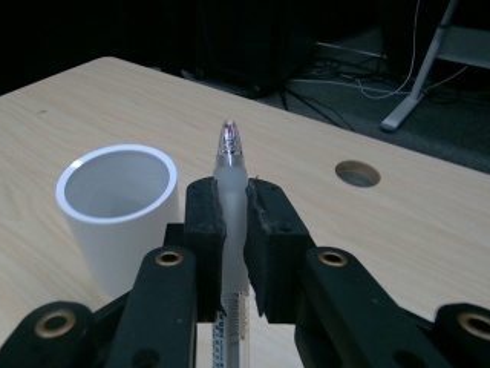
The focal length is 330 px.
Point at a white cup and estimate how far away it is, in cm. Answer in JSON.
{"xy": [117, 184], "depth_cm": 28.4}
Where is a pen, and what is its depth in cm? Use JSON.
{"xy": [230, 172], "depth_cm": 9.9}
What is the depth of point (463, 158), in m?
1.41
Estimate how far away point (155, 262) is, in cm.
6.8
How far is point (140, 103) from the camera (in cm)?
52.9
